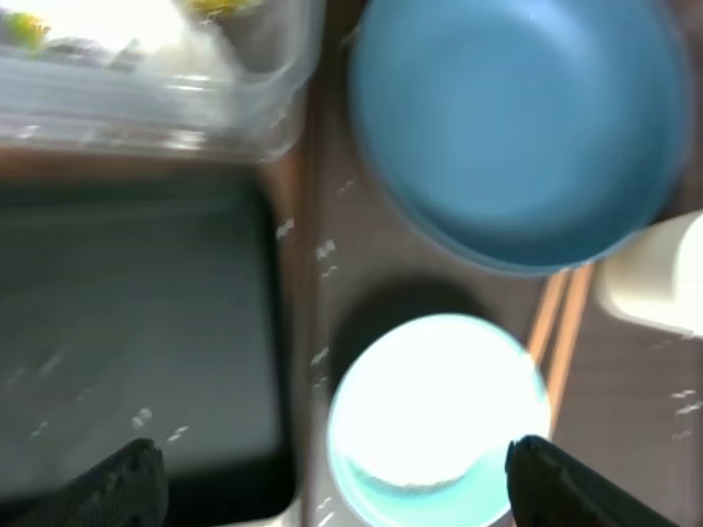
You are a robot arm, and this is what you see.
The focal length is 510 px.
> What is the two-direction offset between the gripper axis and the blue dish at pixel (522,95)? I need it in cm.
Move 12.5 centimetres to the right and 3.7 centimetres up.
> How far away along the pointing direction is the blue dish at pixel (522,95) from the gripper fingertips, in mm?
285 millimetres ahead.
